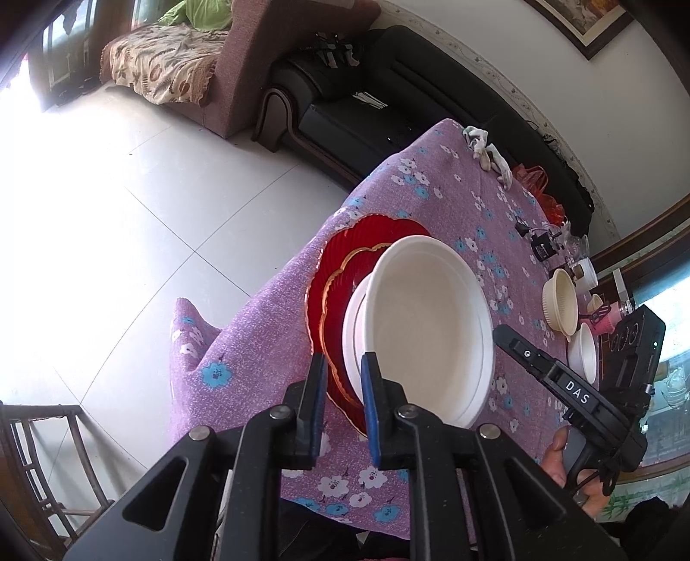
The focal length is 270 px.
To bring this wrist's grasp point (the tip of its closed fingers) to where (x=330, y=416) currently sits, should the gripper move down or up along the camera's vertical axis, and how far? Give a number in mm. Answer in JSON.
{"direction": "down", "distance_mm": 66}

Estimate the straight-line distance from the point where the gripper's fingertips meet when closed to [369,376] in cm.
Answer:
3.0

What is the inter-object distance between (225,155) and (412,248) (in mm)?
1373

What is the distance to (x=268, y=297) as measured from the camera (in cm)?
22.4

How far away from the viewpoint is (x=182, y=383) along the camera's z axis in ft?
0.577

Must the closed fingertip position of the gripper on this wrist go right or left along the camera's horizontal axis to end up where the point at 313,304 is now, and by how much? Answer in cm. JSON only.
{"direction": "left", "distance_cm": 2.1}

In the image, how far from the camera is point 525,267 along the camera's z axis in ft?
1.514

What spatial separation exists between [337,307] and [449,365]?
10.1 centimetres

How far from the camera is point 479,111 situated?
3.626 feet

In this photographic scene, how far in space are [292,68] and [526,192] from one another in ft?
3.589

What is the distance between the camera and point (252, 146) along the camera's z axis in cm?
124.2

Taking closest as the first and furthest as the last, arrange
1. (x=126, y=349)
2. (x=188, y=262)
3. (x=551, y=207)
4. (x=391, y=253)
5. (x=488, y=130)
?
(x=391, y=253), (x=126, y=349), (x=188, y=262), (x=551, y=207), (x=488, y=130)

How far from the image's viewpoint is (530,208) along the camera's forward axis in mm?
618

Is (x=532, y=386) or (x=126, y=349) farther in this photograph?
(x=126, y=349)

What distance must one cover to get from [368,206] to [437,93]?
4.540 feet

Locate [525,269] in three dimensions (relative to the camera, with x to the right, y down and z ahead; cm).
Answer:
(38.0, -4.6, 46.2)

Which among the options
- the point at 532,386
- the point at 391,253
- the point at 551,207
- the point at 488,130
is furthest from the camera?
the point at 488,130

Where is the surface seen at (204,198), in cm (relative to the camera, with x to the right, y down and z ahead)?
(-63.9, -42.1, 103.4)

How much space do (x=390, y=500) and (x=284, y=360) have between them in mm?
168

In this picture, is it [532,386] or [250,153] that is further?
[250,153]

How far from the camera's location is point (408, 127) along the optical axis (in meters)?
1.209

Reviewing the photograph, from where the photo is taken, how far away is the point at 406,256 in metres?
0.168

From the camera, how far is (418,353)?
19.2cm

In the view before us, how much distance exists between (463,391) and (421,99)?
5.051ft

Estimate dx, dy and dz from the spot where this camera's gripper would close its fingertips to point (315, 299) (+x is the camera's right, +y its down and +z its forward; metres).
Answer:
(-0.020, -0.028, 0.056)

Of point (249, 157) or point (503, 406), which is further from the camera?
point (249, 157)

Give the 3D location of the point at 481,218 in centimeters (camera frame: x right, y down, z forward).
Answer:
(25.6, -13.5, 43.6)
